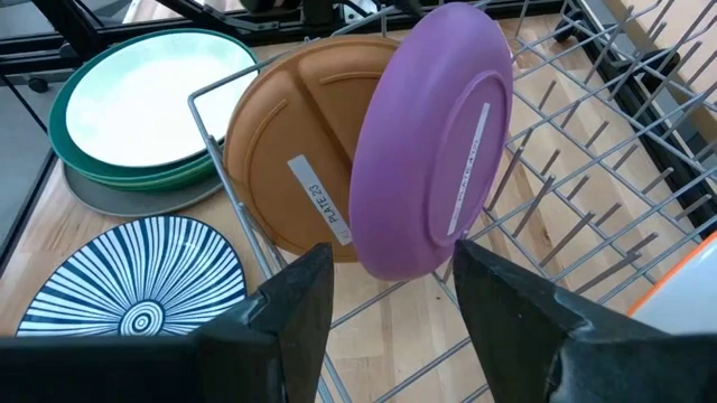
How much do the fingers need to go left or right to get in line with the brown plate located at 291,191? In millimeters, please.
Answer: 56 left
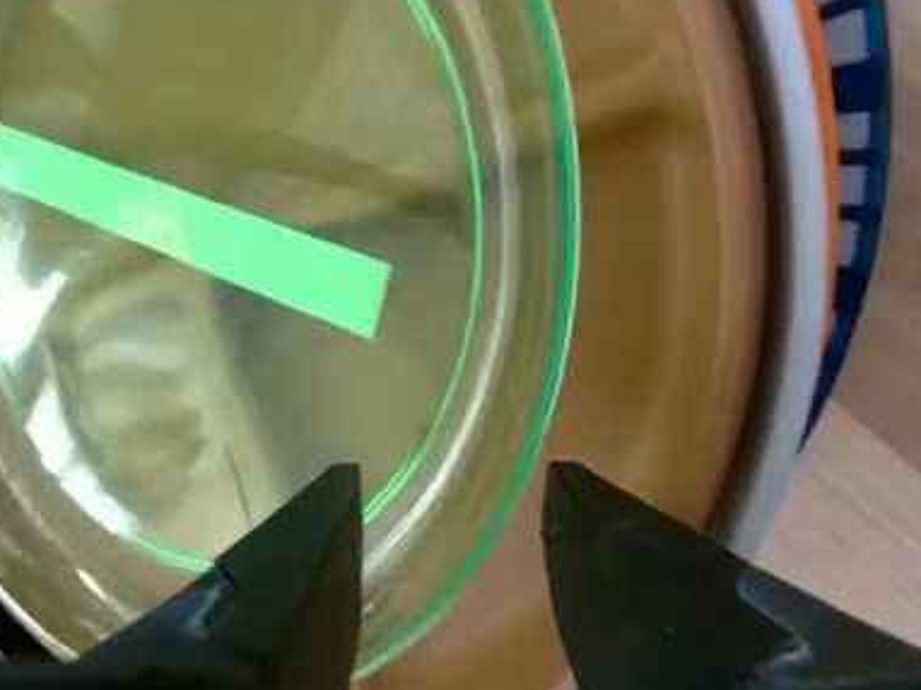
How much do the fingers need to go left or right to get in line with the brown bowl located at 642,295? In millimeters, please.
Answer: 23 right
